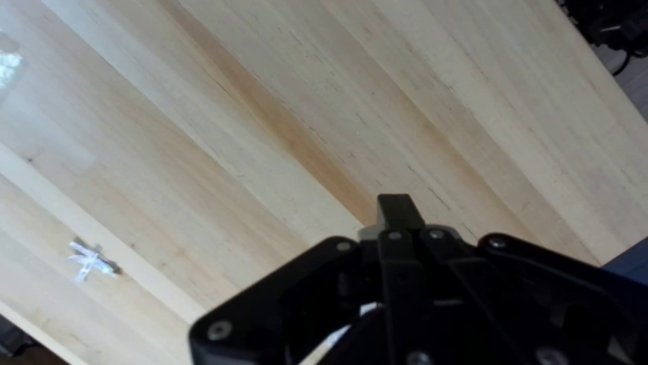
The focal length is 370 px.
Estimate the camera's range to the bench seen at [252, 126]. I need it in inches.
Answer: Depth: 16 in.
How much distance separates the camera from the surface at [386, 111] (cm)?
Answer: It's roughly 39 cm from the lens.
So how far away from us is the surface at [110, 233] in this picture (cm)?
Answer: Looks like 47 cm.
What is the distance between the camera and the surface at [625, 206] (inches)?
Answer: 16 in, roughly.
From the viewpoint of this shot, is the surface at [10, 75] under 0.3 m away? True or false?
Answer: false
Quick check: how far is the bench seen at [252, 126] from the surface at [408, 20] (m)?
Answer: 0.19 m
